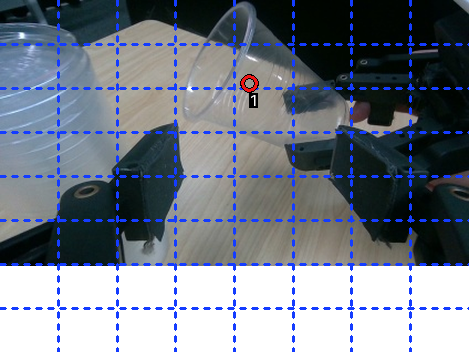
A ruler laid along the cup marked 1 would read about 3 inches.
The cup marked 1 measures 2 inches across.
